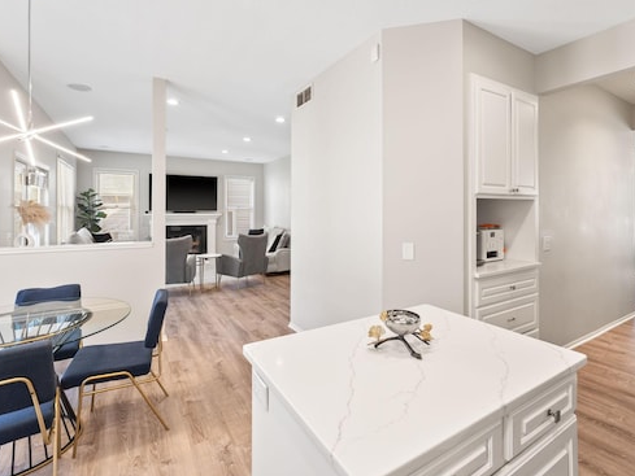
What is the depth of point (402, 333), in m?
1.352
